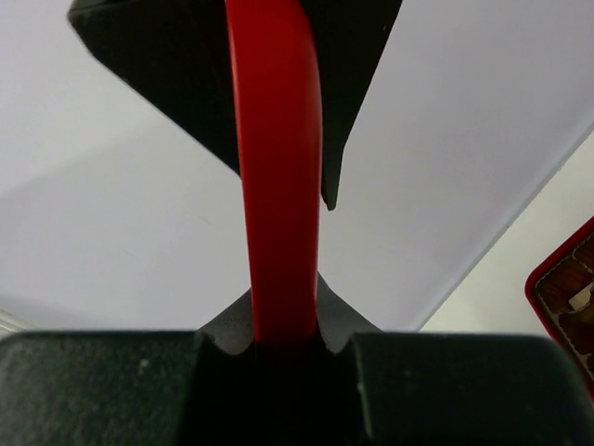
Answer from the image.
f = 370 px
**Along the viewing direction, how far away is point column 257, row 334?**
7.9 cm

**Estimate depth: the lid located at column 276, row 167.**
6.5 cm

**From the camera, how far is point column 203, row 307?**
63.6 cm

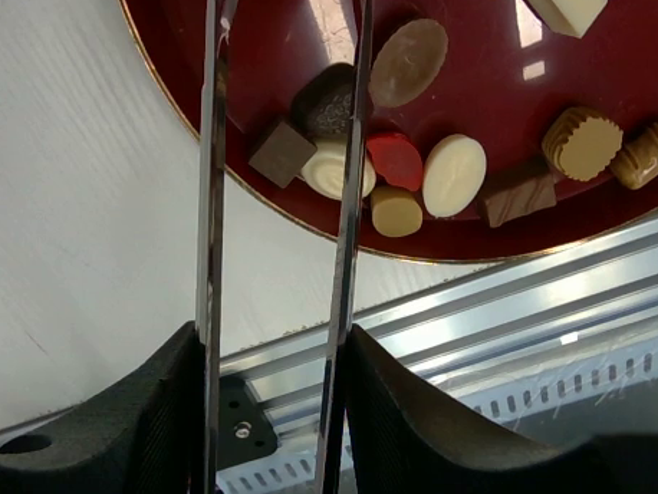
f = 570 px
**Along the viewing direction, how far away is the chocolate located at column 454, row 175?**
25.5 cm

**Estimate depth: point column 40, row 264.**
27.3 cm

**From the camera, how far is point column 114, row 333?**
30.3 cm

